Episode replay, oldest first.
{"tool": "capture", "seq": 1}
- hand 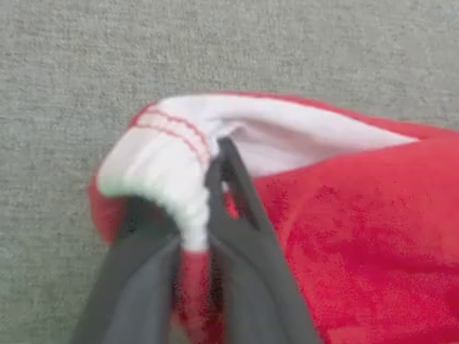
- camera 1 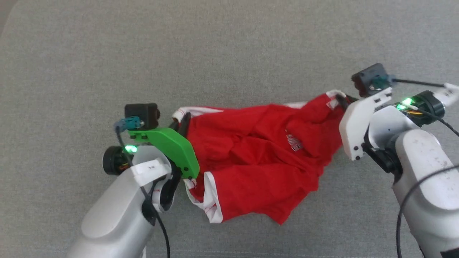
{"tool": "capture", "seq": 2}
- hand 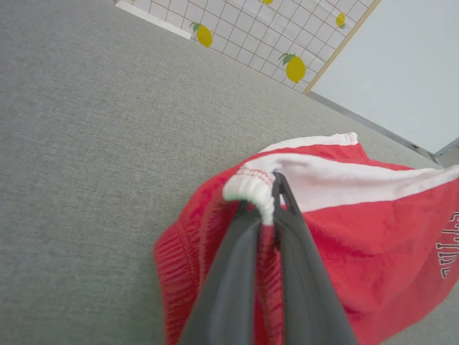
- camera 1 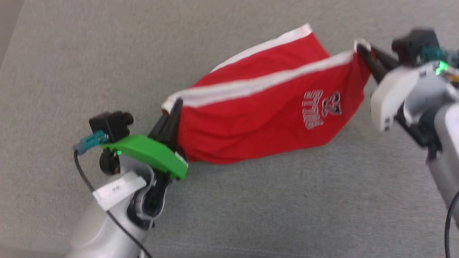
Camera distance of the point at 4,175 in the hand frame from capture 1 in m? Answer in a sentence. The camera's distance to the point at 4,175 in the hand frame from capture 1 comes out to 0.129 m.
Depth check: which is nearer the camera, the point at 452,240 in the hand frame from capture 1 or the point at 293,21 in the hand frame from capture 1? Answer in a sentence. Comparing how far the point at 452,240 in the hand frame from capture 1 and the point at 293,21 in the hand frame from capture 1 are from the camera, the nearer is the point at 452,240 in the hand frame from capture 1.
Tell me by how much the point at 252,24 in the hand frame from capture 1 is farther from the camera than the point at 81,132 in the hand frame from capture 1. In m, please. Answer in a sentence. Relative to the point at 81,132 in the hand frame from capture 1, the point at 252,24 in the hand frame from capture 1 is further back by 0.033 m.
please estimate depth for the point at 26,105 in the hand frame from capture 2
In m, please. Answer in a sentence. The depth of the point at 26,105 in the hand frame from capture 2 is 0.161 m.
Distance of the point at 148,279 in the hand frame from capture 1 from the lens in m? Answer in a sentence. The point at 148,279 in the hand frame from capture 1 sits 0.072 m from the camera.
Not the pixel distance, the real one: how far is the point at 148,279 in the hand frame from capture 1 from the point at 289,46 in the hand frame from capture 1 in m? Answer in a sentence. The actual distance between the point at 148,279 in the hand frame from capture 1 and the point at 289,46 in the hand frame from capture 1 is close to 0.120 m.
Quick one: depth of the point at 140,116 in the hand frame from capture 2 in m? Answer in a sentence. The point at 140,116 in the hand frame from capture 2 appears at a camera distance of 0.189 m.
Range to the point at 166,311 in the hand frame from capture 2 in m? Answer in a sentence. Seen from the camera, the point at 166,311 in the hand frame from capture 2 lies at a depth of 0.126 m.
